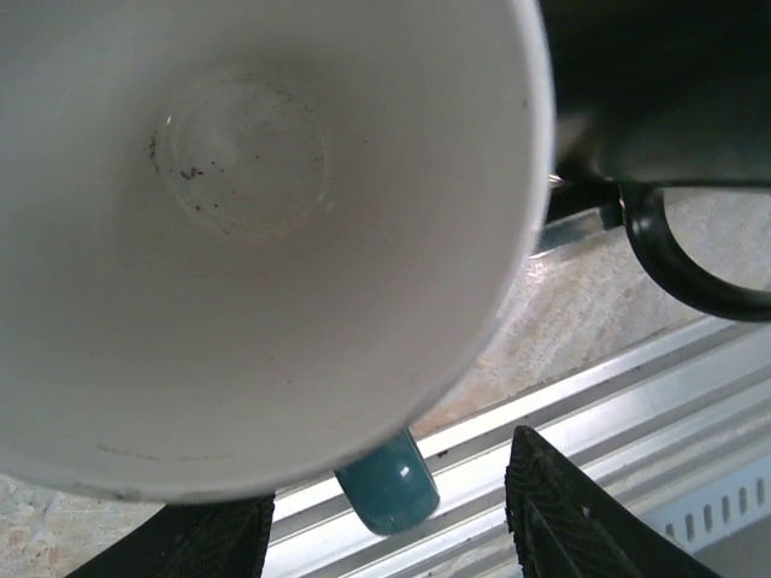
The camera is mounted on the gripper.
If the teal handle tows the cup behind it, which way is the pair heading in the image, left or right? right
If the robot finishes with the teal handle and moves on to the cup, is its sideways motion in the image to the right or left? left
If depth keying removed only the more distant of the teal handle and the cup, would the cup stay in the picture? no
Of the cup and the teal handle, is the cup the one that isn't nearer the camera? yes
